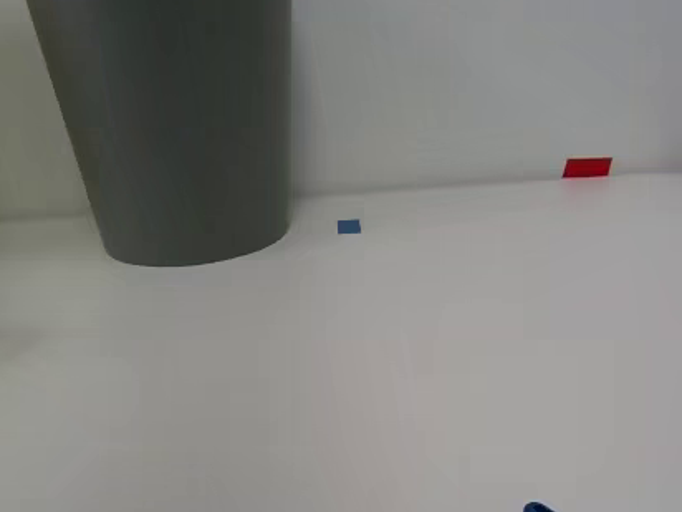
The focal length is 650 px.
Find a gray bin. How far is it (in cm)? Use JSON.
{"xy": [168, 62], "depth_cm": 41.5}
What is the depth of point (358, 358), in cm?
34.0
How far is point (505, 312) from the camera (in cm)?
37.7
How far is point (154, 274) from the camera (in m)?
0.477
